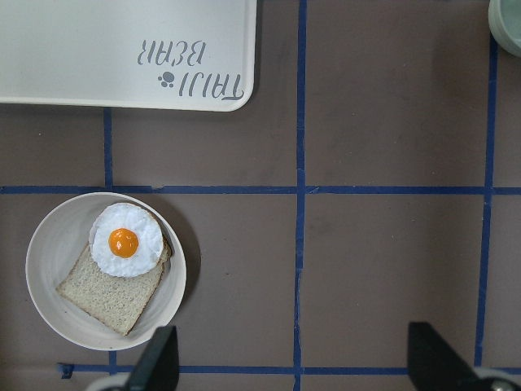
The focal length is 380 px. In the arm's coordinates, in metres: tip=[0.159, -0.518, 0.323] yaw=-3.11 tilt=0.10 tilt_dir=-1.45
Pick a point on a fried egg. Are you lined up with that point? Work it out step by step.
Fried egg: pixel (125, 236)
Going straight down, the gripper lands at: (275, 237)
Gap right in the picture ~ -0.179 m
Gap up in the picture ~ 0.010 m
Picture right, in the arm's axes = (cos(yaw), sin(yaw)) = (cos(-3.11), sin(-3.11)) = (-1.000, -0.032)
Picture up, in the arm's axes = (-sin(yaw), cos(yaw)) = (0.032, -1.000)
Move = gap right * picture right + gap up * picture up = -0.179 * (-1.000, -0.032) + 0.010 * (0.032, -1.000) = (0.179, -0.004) m
Goal = tip + move = (0.159, -0.518) + (0.179, -0.004) = (0.338, -0.522) m
Distance to move = sqrt(0.179**2 + (-0.004)**2) = 0.179 m
Lined up (within 0.02 m)? 0.179 >= 0.02, so no
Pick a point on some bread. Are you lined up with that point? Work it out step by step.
Bread: pixel (116, 300)
Going straight down, the gripper lands at: (275, 237)
Gap right in the picture ~ -0.199 m
Gap up in the picture ~ -0.073 m
Picture right, in the arm's axes = (cos(yaw), sin(yaw)) = (cos(-3.11), sin(-3.11)) = (-1.000, -0.032)
Picture up, in the arm's axes = (-sin(yaw), cos(yaw)) = (0.032, -1.000)
Move = gap right * picture right + gap up * picture up = -0.199 * (-1.000, -0.032) + (-0.073) * (0.032, -1.000) = (0.197, 0.079) m
Goal = tip + move = (0.159, -0.518) + (0.197, 0.079) = (0.356, -0.439) m
Distance to move = sqrt(0.197**2 + 0.079**2) = 0.212 m
Lined up (within 0.02 m)? 0.212 >= 0.02, so no
